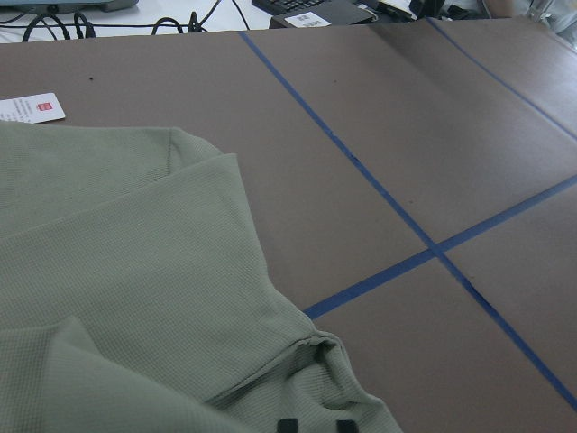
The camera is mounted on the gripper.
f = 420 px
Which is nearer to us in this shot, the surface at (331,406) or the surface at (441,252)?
The surface at (331,406), by the look of it.
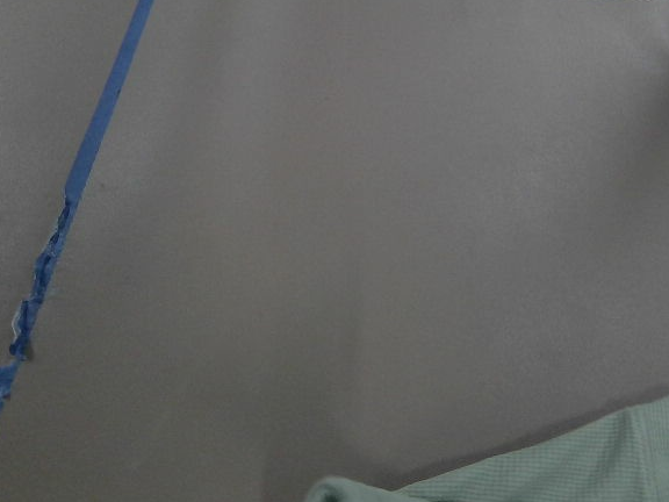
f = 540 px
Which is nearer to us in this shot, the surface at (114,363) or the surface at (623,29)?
The surface at (114,363), by the look of it.
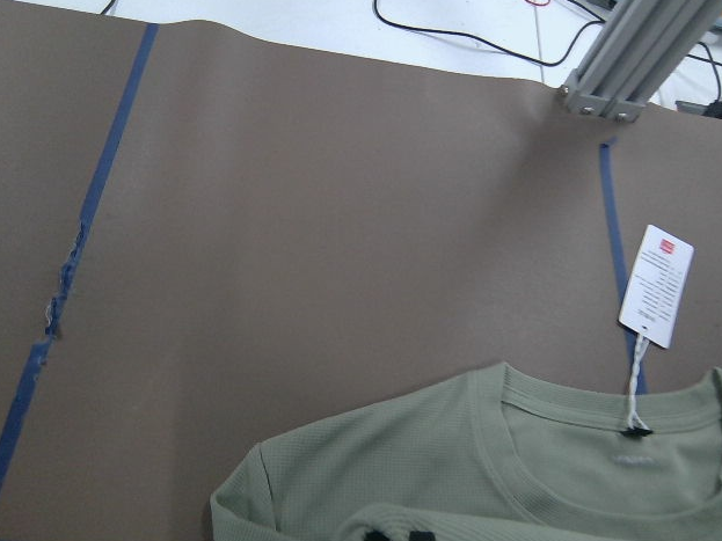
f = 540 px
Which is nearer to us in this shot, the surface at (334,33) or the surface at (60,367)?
The surface at (60,367), by the look of it.
